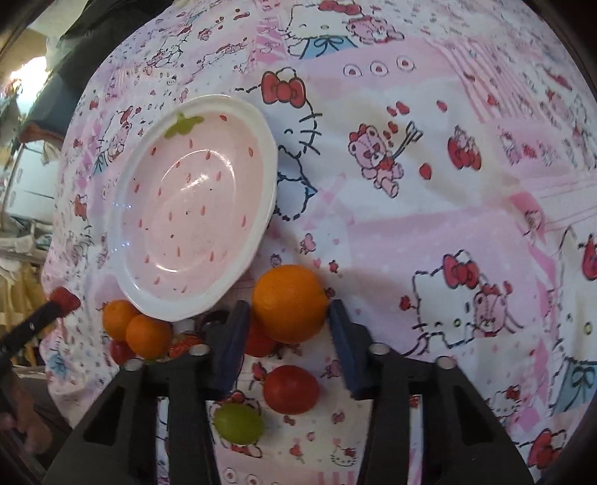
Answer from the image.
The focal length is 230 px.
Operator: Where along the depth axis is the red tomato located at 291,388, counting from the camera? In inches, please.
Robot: 4.4 in
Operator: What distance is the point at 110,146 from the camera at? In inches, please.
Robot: 8.7 in
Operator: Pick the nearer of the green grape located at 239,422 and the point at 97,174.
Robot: the green grape located at 239,422
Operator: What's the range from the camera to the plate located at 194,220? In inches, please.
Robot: 7.3 in
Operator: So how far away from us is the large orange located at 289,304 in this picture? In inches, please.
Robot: 4.4 in
